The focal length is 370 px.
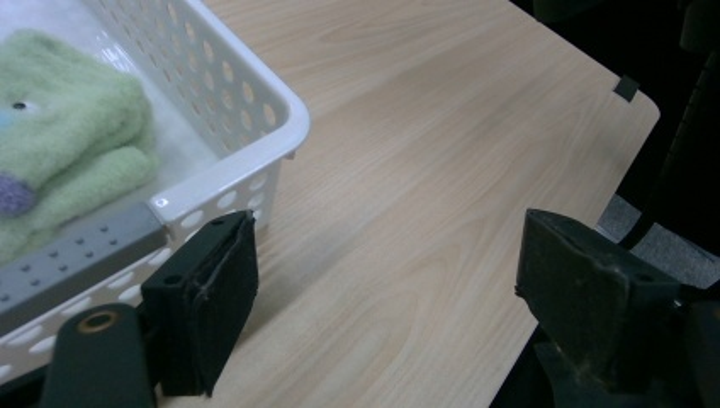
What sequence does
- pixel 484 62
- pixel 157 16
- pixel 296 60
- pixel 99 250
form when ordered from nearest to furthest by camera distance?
pixel 99 250 < pixel 157 16 < pixel 296 60 < pixel 484 62

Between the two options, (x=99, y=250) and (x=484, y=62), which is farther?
(x=484, y=62)

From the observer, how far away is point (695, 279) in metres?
1.098

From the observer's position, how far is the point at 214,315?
71 mm

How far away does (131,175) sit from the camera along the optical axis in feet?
0.542

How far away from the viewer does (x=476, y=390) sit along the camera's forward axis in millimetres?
183

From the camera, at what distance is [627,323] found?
0.205 ft

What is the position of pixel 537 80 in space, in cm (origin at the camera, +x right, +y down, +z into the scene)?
(17.2, -12.0, 35.5)

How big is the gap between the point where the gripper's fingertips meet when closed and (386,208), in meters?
0.115

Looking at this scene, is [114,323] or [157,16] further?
[157,16]

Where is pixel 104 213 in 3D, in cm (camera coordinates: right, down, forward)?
(-12.3, 0.4, 17.6)

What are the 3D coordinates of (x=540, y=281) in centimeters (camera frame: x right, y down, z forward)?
(4.2, 1.8, 8.6)

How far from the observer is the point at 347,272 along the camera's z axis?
199mm

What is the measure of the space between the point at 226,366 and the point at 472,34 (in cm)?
36.7

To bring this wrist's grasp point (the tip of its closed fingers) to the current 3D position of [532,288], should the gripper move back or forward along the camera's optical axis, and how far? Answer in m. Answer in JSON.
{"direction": "back", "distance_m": 0.024}

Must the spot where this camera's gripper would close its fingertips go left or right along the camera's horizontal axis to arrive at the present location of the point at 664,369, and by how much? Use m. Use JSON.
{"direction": "right", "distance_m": 0.042}

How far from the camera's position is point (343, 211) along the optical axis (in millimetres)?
219

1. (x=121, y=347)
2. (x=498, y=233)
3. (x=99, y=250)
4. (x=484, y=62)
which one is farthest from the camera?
(x=484, y=62)

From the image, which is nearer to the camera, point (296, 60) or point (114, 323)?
point (114, 323)

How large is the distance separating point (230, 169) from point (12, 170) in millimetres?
92

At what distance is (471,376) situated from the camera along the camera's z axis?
18.6cm

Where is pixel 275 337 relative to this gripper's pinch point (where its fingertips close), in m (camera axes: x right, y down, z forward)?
(-0.049, 0.055, 0.058)

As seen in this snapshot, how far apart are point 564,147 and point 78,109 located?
329mm

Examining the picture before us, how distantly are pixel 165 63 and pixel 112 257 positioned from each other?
0.485 feet

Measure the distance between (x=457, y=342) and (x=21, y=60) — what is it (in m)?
0.244

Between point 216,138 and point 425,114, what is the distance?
0.158 meters

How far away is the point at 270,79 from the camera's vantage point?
0.143 meters
